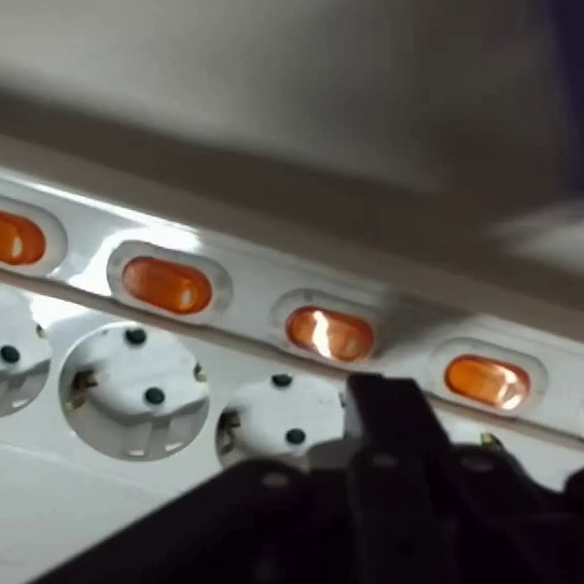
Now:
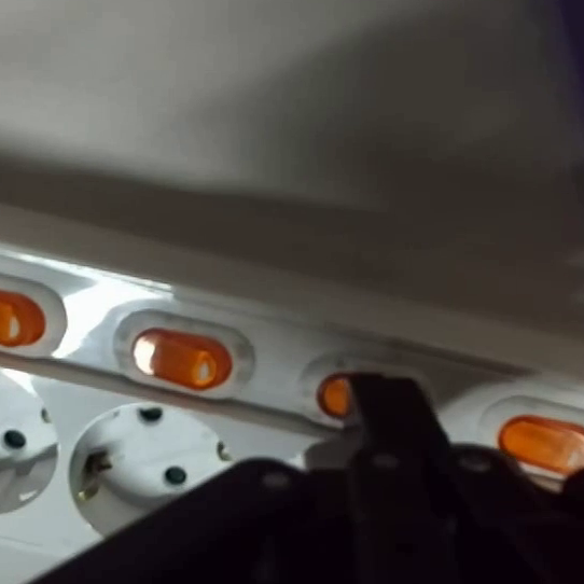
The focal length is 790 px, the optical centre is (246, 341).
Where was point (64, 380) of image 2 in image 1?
[59, 299]
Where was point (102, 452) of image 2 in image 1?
[90, 370]
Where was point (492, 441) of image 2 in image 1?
[440, 377]
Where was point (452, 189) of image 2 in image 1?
[421, 149]
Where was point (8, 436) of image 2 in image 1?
[3, 351]
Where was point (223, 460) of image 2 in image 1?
[199, 382]
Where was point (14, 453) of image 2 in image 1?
[9, 367]
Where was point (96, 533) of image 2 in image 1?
[81, 441]
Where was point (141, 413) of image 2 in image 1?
[127, 335]
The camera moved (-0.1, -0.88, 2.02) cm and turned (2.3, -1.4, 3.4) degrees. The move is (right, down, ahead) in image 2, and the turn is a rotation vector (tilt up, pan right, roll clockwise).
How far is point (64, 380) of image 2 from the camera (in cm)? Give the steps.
Same point in image 1: (59, 299)
Lens distortion: small
With the camera's turn undone = (59, 299) rotated by (-2.3, 1.4, -3.4) degrees = (78, 341)
Parallax in y = 341 − 380 = -39 px
Pixels from centre = 341 − 341 = 0 px
Depth = (focal length × move down − pixels from centre × move ahead) ÷ parallax = (790 × (-0.88) − 0 × 2.02) ÷ (-39) = (-695.2 − 0) ÷ (-39) = -695.2 ÷ (-39) = 17.8 cm
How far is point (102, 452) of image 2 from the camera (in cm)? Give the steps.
Same point in image 1: (90, 370)
Lens distortion: small
With the camera's turn undone = (90, 370) rotated by (-2.3, 1.4, -3.4) degrees = (113, 410)
Parallax in y = 410 − 452 = -42 px
Pixels from centre = 410 − 341 = 69 px
Depth = (focal length × move down − pixels from centre × move ahead) ÷ parallax = (790 × (-0.88) − 69 × 2.02) ÷ (-42) = (-695.2 − 139.38) ÷ (-42) = -834.58 ÷ (-42) = 19.9 cm
